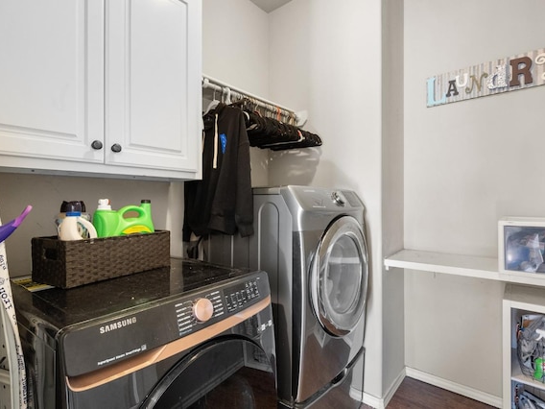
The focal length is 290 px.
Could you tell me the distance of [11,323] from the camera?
707 millimetres

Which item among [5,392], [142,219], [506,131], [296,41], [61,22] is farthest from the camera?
[296,41]

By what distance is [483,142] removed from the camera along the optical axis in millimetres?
1919

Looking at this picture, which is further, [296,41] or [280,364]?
[296,41]

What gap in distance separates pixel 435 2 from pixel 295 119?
4.30 feet

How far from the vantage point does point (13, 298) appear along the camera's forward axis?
93 centimetres

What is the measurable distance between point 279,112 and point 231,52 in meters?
0.62

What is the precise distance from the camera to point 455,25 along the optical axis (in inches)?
79.3

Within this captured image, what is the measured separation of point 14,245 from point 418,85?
2.63m

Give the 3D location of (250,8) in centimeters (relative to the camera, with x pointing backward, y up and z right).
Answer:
(-241, 163, -18)

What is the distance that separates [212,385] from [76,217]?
760 mm

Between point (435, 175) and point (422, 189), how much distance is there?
134 millimetres

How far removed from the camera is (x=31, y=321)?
0.77m

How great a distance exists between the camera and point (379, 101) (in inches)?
73.2

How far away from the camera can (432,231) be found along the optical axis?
2.12 m

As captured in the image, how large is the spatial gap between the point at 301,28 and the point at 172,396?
251 centimetres

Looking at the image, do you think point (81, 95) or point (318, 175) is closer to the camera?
point (81, 95)

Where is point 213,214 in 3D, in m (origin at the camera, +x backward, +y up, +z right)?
(-1.53, -0.05, -0.31)

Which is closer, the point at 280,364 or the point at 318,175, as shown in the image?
the point at 280,364

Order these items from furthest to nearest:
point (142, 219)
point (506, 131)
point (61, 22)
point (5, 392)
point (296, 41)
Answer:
point (296, 41), point (506, 131), point (142, 219), point (61, 22), point (5, 392)

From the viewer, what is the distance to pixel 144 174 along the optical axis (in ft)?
4.27

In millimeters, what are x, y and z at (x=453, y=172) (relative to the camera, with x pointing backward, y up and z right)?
(-2032, 229, 1292)

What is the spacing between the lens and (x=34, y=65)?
38.5 inches
